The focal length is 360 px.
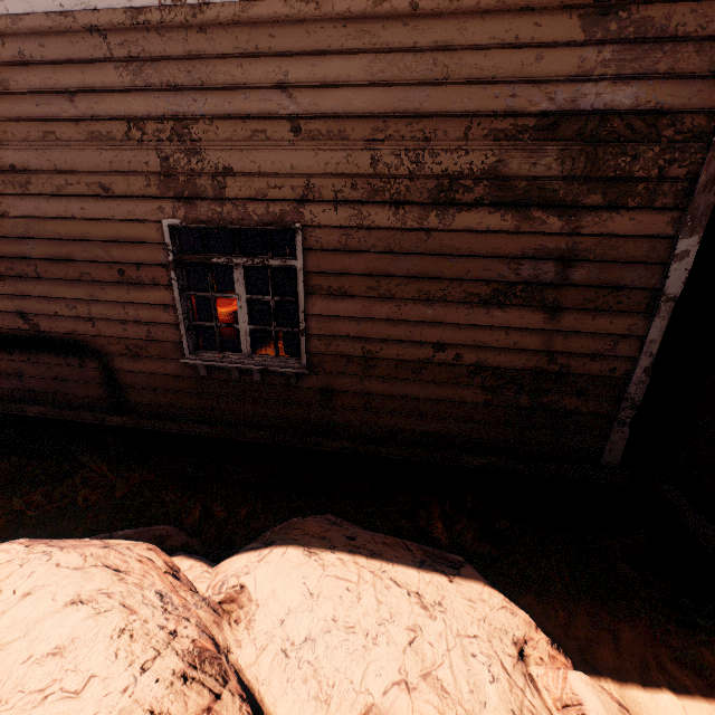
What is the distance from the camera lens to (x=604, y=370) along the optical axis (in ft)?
11.2

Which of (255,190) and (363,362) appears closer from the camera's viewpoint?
(255,190)

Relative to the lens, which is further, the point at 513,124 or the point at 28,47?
the point at 28,47

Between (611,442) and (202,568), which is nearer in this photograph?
(202,568)

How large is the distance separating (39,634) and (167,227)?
10.5 feet

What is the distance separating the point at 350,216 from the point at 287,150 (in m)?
0.77

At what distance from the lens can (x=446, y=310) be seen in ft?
11.3

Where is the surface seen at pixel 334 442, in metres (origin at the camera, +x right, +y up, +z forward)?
(-0.26, -0.98, 4.12)

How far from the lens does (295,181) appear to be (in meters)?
3.23

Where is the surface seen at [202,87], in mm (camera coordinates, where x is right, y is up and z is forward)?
(-1320, 2301, 3049)

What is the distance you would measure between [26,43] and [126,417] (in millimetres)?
3746

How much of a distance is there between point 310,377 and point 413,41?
3.05 m

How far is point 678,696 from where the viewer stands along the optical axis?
9.30ft

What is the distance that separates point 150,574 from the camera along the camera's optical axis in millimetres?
2086

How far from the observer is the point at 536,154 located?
2.86 meters

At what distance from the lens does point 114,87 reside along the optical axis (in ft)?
10.3

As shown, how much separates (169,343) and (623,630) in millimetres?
5355

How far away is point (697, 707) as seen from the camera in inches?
109

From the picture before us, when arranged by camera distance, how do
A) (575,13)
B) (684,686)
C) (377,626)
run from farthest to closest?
(684,686)
(575,13)
(377,626)

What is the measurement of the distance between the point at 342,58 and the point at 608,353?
3442 mm

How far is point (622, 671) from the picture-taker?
2971mm

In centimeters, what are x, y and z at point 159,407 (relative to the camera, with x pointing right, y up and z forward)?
(-247, -62, 446)

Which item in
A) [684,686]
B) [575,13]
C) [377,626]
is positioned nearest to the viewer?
[377,626]
